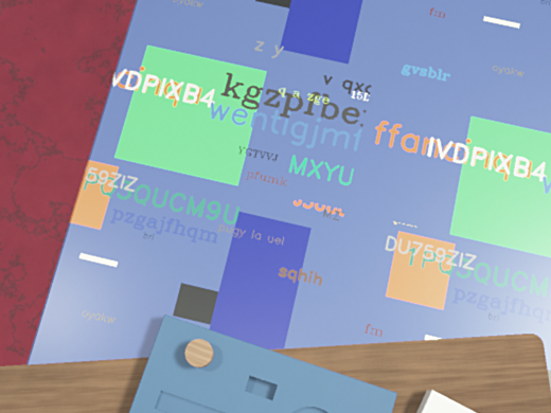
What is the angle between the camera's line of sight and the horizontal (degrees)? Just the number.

76

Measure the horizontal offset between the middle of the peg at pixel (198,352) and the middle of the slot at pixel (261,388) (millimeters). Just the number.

59

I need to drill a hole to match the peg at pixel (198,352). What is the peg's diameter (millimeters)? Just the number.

23

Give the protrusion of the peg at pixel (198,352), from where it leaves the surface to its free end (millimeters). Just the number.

14

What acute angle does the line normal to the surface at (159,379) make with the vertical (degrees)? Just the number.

0

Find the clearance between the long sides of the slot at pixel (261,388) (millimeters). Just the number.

14

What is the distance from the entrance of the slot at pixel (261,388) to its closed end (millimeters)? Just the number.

10

